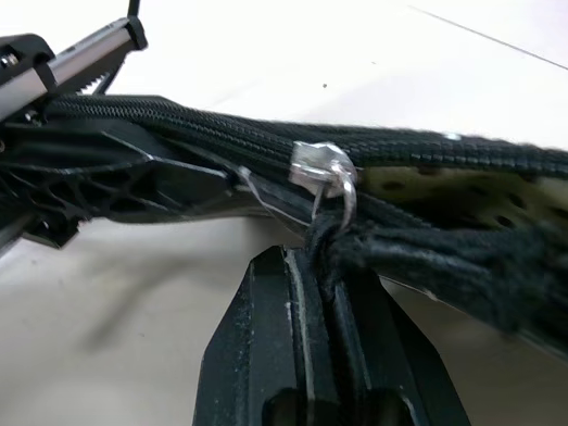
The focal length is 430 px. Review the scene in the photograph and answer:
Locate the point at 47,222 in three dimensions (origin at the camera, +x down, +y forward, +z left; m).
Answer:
(0.003, 0.135, 0.077)

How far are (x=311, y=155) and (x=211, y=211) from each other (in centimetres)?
4.0

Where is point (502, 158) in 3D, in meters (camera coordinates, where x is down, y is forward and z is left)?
(-0.008, 0.067, -0.033)

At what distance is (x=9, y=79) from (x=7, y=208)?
3.9 cm

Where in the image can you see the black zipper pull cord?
(329, 247)

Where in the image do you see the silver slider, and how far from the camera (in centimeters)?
(323, 167), 7.4 centimeters

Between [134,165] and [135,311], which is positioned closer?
[134,165]

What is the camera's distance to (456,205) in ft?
0.245

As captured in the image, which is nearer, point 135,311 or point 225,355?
point 225,355

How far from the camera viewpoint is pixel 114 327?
174mm

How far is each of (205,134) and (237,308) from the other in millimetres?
44

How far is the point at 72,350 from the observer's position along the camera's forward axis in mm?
170

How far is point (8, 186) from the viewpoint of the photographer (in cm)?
12.4

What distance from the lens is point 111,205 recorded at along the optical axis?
0.116 meters

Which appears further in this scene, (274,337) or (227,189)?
(227,189)

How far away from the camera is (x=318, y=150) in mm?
75

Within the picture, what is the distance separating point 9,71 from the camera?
0.116 metres

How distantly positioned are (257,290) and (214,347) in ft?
0.037

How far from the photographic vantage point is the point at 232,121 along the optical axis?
0.096 meters
